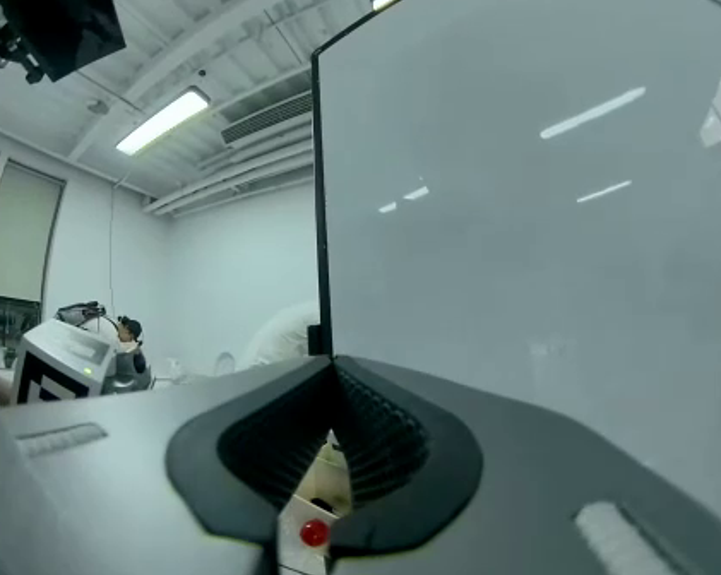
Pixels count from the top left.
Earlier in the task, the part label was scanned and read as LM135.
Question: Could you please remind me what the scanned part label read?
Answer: LM135

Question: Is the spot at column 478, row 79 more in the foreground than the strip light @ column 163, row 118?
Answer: yep

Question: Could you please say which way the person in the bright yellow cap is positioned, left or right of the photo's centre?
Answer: The person is left of the centre, but the cap is dark rather than bright yellow.

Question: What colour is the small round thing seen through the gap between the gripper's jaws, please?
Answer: The small round thing is red.

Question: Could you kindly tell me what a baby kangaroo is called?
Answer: A joey

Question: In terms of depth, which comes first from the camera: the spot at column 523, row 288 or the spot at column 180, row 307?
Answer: The spot at column 523, row 288 is nearer the lens.

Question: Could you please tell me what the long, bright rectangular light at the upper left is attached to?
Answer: The long, bright light is on the ceiling.

